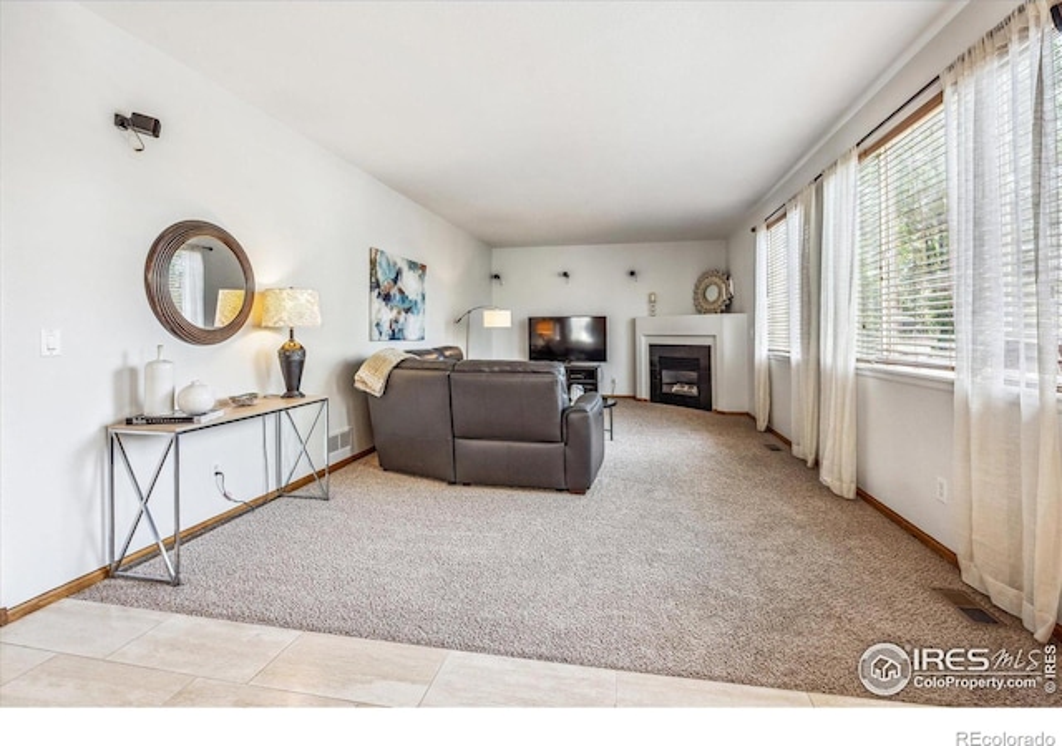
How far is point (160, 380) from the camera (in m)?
2.38
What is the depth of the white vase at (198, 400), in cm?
237.5
